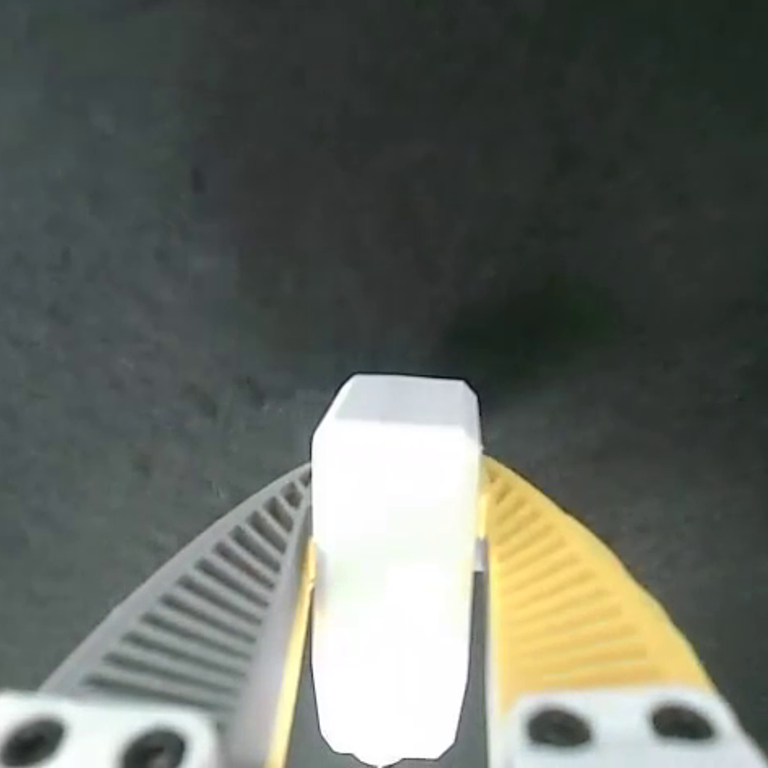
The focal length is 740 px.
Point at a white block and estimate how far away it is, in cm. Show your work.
Location: (393, 542)
Edges: (317, 571), (473, 571)
Span in pixels = 473 - 317 = 156 px
True span ≈ 2.3 cm
Distance = focal length × true span / span in pixels = 740 × 2.3 / 156 = 10.9 cm
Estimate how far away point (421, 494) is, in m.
0.104
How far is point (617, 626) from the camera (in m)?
0.088
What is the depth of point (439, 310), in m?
0.131
